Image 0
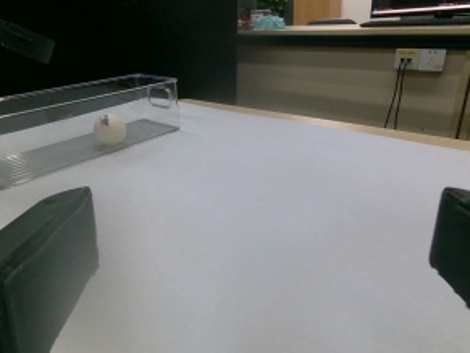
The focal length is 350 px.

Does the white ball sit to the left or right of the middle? left
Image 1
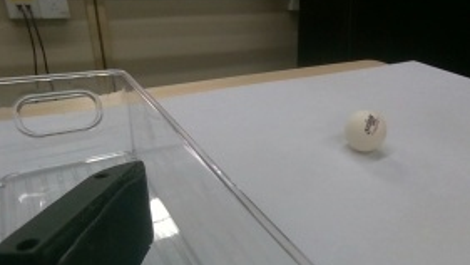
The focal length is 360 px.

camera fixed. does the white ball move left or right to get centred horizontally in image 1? left
